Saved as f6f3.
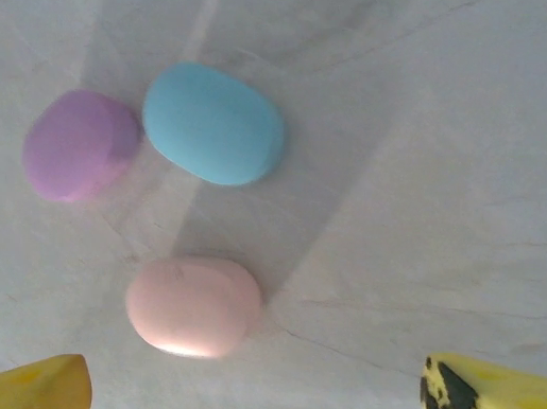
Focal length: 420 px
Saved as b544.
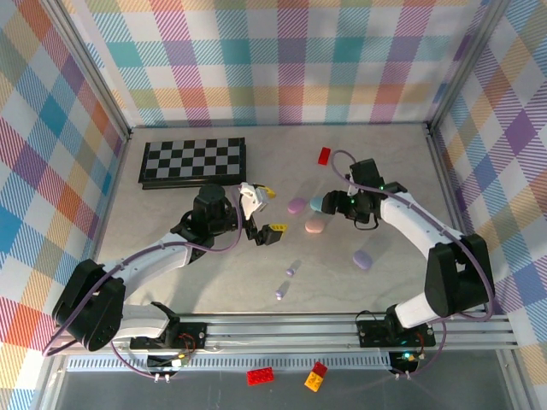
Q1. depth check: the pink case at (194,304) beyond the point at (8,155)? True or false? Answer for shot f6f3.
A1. false

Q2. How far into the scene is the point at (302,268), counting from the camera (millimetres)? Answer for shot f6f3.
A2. about 181 mm

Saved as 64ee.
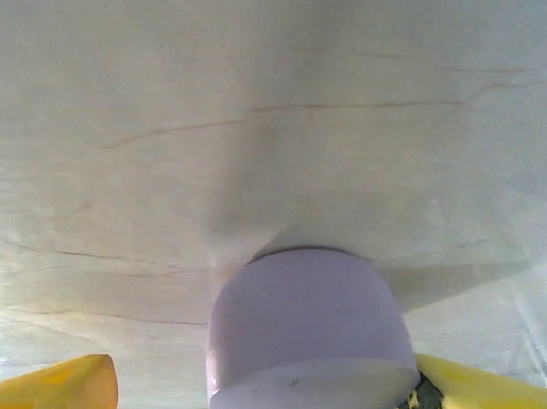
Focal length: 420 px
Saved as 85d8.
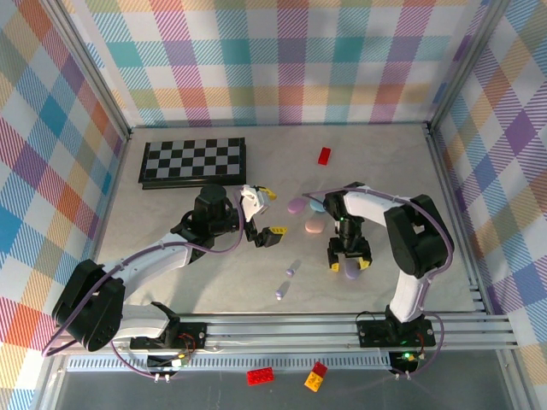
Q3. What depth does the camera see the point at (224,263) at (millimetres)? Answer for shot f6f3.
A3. about 180 mm

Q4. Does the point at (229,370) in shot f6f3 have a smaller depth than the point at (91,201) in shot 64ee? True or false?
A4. false

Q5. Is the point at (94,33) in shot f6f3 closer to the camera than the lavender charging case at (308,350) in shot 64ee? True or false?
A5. false

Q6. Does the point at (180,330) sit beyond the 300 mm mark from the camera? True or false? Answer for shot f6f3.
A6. false

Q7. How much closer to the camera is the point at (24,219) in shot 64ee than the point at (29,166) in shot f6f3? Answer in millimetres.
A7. 129 mm

